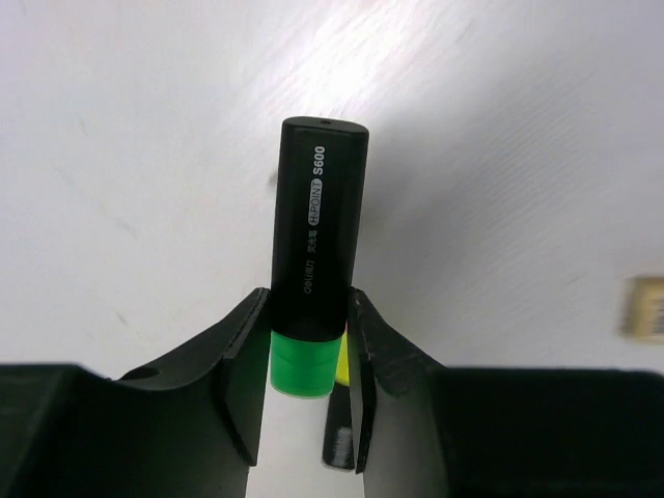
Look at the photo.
Prompt: What's the camera depth reading for the spot at (395, 234)?
a: 22.5 centimeters
b: 37.6 centimeters
Response: a

Prompt: What's the camera depth reading for the spot at (518, 157)?
a: 20.3 centimeters
b: 12.3 centimeters
c: 7.5 centimeters
d: 33.5 centimeters
Response: a

Prompt: What's the camera depth reading for the spot at (375, 344)?
a: 14.9 centimeters
b: 9.1 centimeters
Response: b

Prompt: What's the camera depth reading for the spot at (437, 271)?
a: 22.8 centimeters
b: 13.0 centimeters
Response: a

Prompt: What's the camera depth reading for the spot at (324, 156)?
a: 11.9 centimeters
b: 19.9 centimeters
Response: a

Prompt: What's the camera depth reading for the spot at (83, 295)?
a: 13.8 centimeters
b: 27.0 centimeters
c: 3.6 centimeters
d: 7.1 centimeters
Response: b

Prompt: At what distance from the camera does the spot at (528, 104) appear?
a: 11.8 centimeters
b: 19.5 centimeters
Response: b

